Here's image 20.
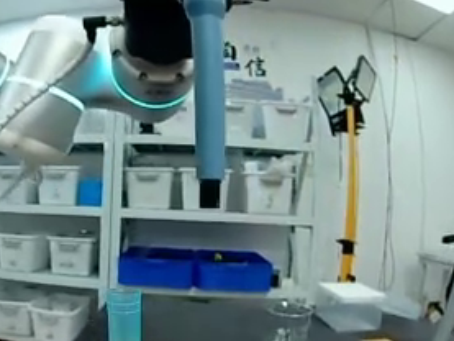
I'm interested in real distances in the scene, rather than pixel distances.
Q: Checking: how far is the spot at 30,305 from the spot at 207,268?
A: approx 1.08 m
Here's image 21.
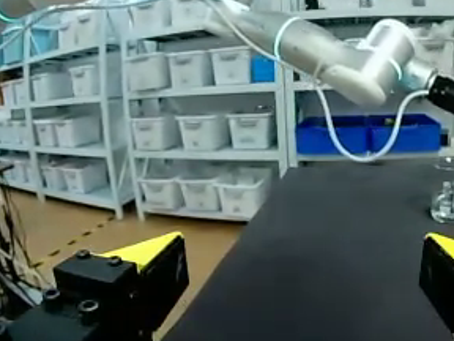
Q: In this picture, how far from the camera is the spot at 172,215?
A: I'd say 2.59 m.
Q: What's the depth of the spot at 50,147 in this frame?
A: Roughly 2.81 m.
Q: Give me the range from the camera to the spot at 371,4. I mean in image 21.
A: About 1.72 m.
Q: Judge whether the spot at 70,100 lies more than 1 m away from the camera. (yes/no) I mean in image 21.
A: Yes.
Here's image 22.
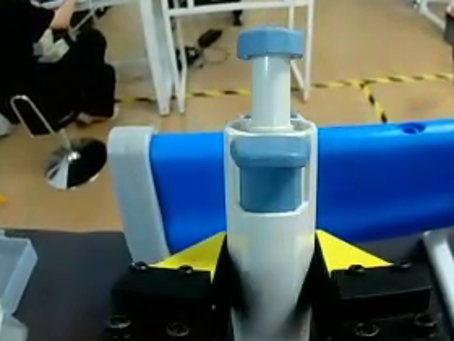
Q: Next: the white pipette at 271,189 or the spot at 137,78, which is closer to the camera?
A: It's the white pipette at 271,189.
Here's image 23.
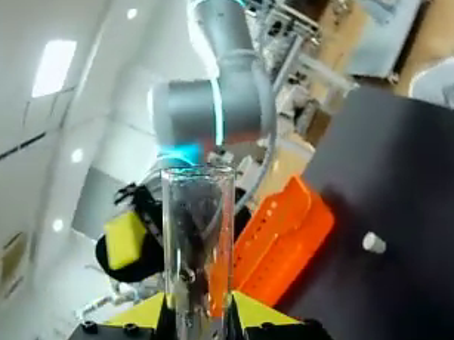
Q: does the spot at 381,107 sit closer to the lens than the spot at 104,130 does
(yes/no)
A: Yes.
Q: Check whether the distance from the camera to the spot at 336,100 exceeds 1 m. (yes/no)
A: Yes.
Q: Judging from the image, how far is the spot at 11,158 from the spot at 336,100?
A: Best guess: 3.24 m.
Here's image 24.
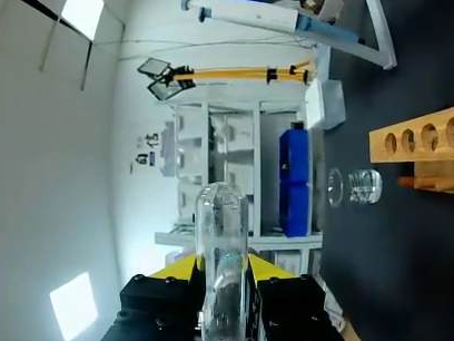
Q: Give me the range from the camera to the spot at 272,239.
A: I'd say 1.82 m.
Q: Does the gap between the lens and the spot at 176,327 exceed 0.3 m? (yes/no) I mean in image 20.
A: Yes.
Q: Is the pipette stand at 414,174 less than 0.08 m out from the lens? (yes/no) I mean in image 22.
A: No.
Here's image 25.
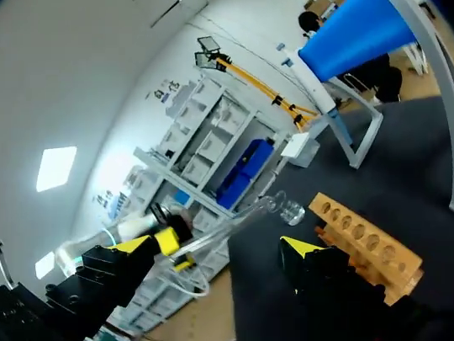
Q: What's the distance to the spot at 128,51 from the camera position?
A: It's 1.58 m away.
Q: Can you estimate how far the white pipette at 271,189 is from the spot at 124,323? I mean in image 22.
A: My estimate is 0.05 m.
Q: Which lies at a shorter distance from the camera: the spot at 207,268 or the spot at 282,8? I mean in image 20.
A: The spot at 207,268 sits closer.
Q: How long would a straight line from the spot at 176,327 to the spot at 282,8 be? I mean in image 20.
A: Looks like 2.77 m.
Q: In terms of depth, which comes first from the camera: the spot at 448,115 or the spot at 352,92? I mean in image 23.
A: It looks like the spot at 448,115 is nearer.
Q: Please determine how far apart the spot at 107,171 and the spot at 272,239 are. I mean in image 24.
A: That's roughly 1.99 m.
